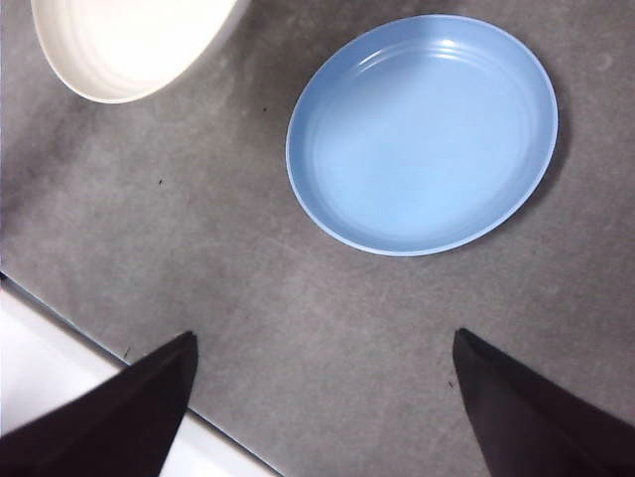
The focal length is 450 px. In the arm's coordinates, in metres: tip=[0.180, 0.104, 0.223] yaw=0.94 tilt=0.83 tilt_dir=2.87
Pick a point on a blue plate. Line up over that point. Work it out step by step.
Blue plate: at (423, 135)
Going straight down, the gripper lands at: (434, 392)
Gap right in the image ≈ 0.010 m (measured parallel to the ground, though from here the point appears left of the landing spot)
Gap up in the image ≈ 0.191 m
Image right, in the arm's axes = (cos(yaw), sin(yaw)) = (cos(0.94), sin(0.94)) = (0.590, 0.808)
Image up, in the arm's axes = (-sin(yaw), cos(yaw)) = (-0.808, 0.590)
Move = gap right · image right + gap up · image up = 0.010 · (0.590, 0.808) + 0.191 · (-0.808, 0.590) = (-0.148, 0.121) m
New position = tip + move = (0.180, 0.104) + (-0.148, 0.121) = (0.032, 0.225) m
Length of the move = √((-0.148)² + 0.121²) = 0.191 m
Lined up already (within 0.02 m)? 0.191 ≥ 0.02, so no
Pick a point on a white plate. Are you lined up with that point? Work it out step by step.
White plate: at (129, 46)
Going straight down, the gripper lands at: (434, 392)
Gap right in the image ≈ -0.185 m
Gap up in the image ≈ 0.241 m
Image right, in the arm's axes = (cos(yaw), sin(yaw)) = (cos(0.94), sin(0.94)) = (0.590, 0.808)
Image up, in the arm's axes = (-sin(yaw), cos(yaw)) = (-0.808, 0.590)
Move = gap right · image right + gap up · image up = -0.185 · (0.590, 0.808) + 0.241 · (-0.808, 0.590) = (-0.304, -0.007) m
New position = tip + move = (0.180, 0.104) + (-0.304, -0.007) = (-0.124, 0.097) m
Length of the move = √((-0.304)² + (-0.007)²) = 0.304 m
Lined up (within 0.02 m)? 0.304 ≥ 0.02, so no
